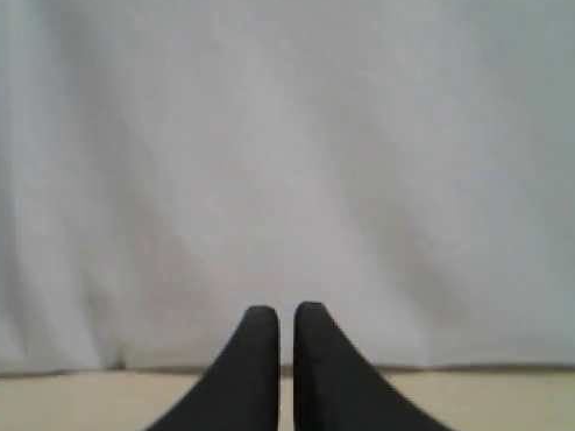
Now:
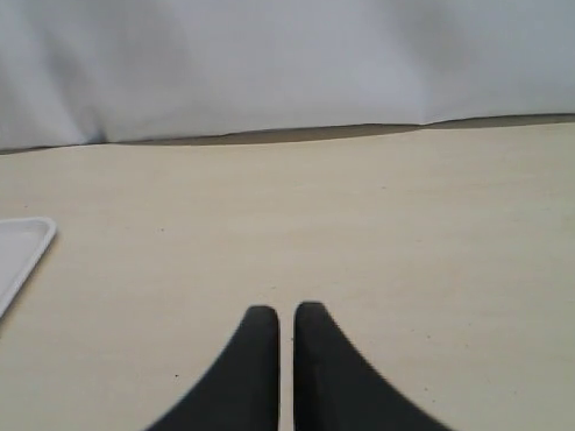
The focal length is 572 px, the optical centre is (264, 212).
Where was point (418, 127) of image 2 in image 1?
[422, 371]
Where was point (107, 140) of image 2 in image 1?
[125, 367]
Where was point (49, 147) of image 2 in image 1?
[70, 372]
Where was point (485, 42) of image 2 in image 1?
[478, 297]
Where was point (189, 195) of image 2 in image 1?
out of view
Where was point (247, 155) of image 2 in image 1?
hidden
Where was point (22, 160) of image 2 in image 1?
[42, 385]
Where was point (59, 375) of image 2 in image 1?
out of view
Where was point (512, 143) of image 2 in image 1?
[513, 395]
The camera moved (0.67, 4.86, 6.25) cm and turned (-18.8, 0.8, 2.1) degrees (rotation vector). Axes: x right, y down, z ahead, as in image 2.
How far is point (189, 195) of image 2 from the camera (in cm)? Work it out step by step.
In image 1: out of view, so can't triangulate
Estimated depth: about 60.8 cm
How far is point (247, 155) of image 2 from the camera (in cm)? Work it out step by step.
In image 1: hidden, so can't triangulate
Estimated depth: about 67.9 cm
